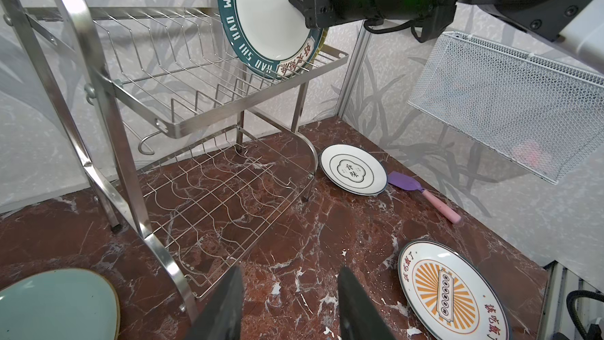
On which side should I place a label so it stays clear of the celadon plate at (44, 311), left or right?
right
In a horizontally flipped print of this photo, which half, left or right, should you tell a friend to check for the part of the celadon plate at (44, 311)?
right
